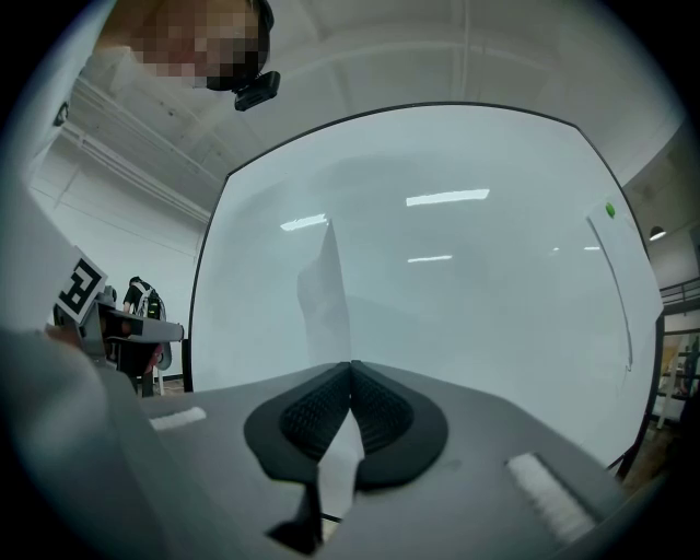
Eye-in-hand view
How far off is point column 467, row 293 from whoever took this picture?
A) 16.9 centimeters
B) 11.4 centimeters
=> A) 16.9 centimeters
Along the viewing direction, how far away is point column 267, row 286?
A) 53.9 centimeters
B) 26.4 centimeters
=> B) 26.4 centimeters
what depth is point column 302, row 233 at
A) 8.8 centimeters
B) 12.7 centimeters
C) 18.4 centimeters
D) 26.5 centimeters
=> D) 26.5 centimeters
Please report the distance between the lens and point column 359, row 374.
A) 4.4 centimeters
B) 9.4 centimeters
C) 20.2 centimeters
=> B) 9.4 centimeters
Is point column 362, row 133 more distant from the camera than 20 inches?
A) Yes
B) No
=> B) No
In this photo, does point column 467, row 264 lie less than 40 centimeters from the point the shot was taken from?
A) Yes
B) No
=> A) Yes
